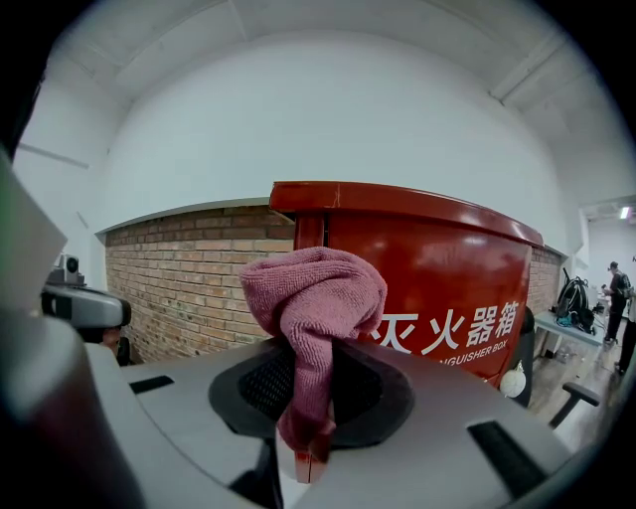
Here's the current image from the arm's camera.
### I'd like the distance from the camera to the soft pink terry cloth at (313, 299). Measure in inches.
3

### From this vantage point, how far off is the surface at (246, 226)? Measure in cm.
65

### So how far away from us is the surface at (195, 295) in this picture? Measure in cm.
67

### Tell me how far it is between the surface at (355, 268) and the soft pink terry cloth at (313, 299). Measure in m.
0.03

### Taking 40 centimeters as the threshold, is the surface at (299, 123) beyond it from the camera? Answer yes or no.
Yes.

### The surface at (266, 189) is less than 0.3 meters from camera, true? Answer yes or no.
No.

